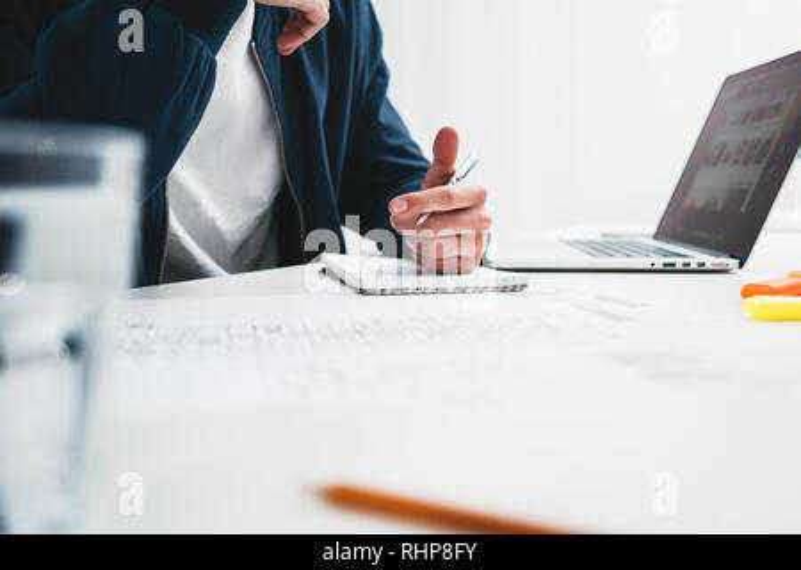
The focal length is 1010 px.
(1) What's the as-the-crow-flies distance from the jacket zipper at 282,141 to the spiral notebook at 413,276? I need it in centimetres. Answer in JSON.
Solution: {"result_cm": 37.2}
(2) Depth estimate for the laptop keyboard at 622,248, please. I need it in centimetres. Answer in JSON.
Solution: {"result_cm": 103.2}
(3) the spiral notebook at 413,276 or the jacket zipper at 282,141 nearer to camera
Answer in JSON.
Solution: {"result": "spiral notebook"}
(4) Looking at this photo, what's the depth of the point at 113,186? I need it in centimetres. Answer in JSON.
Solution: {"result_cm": 44.6}
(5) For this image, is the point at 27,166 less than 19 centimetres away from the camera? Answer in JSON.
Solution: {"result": false}
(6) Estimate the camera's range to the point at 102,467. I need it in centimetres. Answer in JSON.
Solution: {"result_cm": 45.1}
